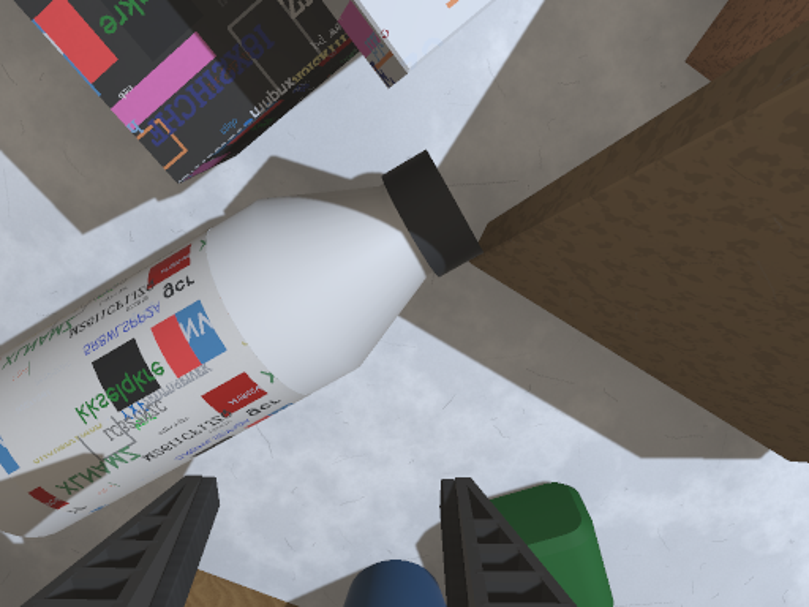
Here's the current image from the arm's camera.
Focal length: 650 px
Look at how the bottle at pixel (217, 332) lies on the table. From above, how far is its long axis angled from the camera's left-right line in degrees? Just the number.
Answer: 30
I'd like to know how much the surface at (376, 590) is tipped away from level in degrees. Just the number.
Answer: 80
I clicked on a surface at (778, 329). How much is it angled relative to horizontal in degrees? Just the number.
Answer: 58
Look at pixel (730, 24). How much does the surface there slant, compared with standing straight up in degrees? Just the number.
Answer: 0
